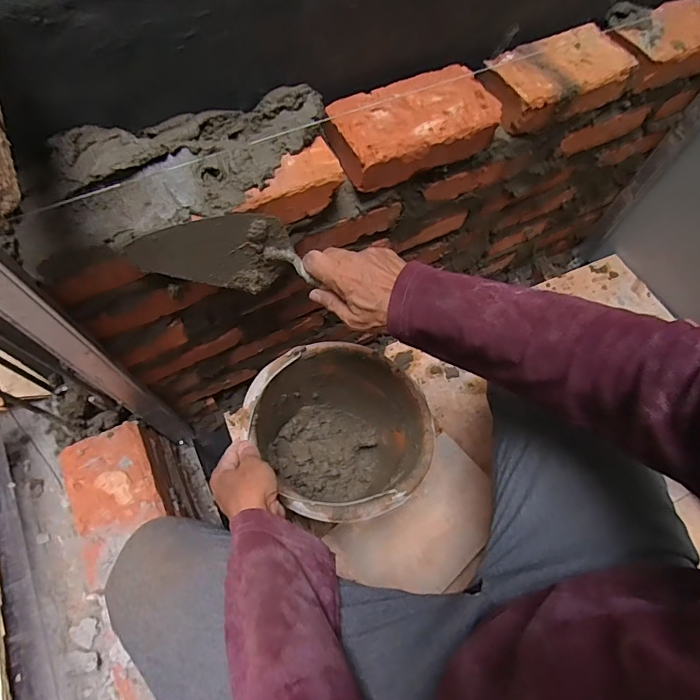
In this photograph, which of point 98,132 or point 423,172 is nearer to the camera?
point 98,132

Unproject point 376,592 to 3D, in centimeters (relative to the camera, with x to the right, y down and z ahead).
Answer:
(2.6, 24.1, 43.4)

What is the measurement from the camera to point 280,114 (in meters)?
0.46

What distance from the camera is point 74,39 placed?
348 mm

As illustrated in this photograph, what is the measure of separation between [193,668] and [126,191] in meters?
0.42

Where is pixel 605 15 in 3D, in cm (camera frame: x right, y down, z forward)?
(34.7, -45.5, 59.4)

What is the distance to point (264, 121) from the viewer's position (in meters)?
0.45

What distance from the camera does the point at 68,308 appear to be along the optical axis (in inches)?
16.12

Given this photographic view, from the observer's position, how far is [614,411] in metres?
0.33

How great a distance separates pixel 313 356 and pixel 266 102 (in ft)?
1.06

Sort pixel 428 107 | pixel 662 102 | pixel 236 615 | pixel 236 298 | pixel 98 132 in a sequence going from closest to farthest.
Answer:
1. pixel 236 615
2. pixel 98 132
3. pixel 428 107
4. pixel 236 298
5. pixel 662 102

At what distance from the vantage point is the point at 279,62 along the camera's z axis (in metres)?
0.44

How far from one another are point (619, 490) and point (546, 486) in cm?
6.6

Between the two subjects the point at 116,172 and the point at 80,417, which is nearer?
the point at 116,172

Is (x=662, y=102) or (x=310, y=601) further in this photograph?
(x=662, y=102)

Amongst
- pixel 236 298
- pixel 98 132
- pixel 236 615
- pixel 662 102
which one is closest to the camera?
pixel 236 615

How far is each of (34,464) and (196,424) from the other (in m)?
0.24

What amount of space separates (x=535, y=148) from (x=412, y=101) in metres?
0.20

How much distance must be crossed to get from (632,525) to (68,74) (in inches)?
25.33

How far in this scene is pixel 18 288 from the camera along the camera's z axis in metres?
0.35

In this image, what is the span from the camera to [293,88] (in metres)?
0.45

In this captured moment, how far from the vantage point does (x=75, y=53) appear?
356 mm

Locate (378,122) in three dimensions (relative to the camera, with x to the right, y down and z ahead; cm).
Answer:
(3.2, -25.0, 48.1)
